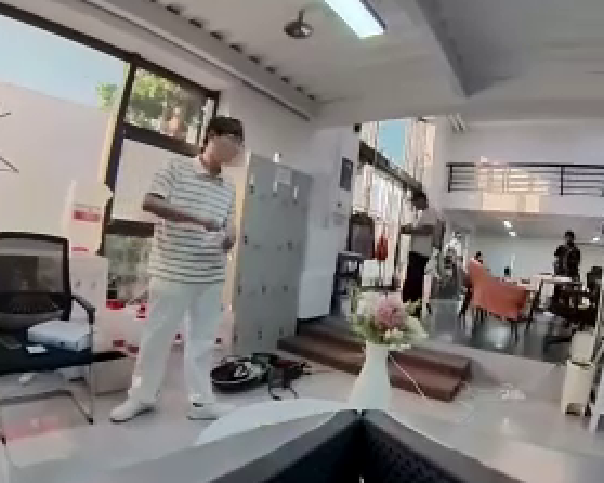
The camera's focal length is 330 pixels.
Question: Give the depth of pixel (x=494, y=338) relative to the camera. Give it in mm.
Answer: 2828 mm from the camera.

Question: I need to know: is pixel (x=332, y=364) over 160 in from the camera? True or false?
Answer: False

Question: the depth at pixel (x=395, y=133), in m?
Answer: I'd say 5.021 m.

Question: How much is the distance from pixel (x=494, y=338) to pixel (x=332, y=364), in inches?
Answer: Somewhere around 66.7 in.

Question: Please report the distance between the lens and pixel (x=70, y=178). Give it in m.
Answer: I'd estimate 2.295 m.

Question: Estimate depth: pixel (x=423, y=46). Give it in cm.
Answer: 232.8 cm from the camera.

